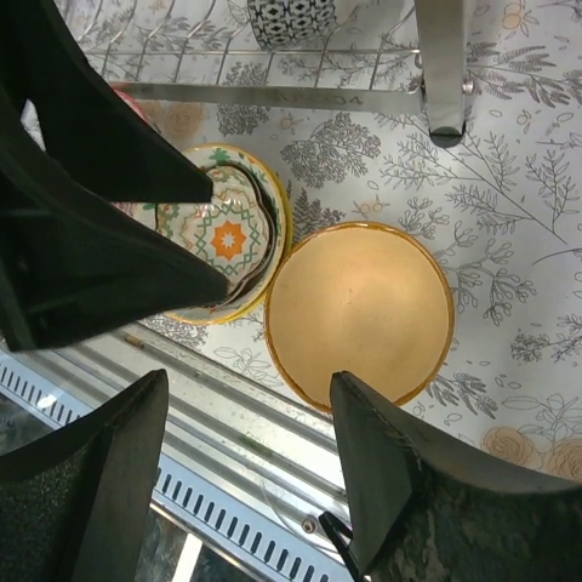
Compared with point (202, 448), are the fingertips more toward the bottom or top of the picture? The fingertips are closer to the top edge than point (202, 448).
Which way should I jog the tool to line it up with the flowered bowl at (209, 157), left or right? Left.
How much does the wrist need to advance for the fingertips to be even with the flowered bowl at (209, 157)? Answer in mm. Approx. 204 mm.
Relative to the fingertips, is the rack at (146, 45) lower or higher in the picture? In the picture, the rack at (146, 45) appears higher than the fingertips.
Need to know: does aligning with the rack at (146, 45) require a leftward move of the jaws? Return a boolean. true
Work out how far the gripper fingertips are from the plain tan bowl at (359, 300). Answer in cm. 19.5 cm, roughly.
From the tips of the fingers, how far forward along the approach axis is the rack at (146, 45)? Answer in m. Looks like 0.374 m.
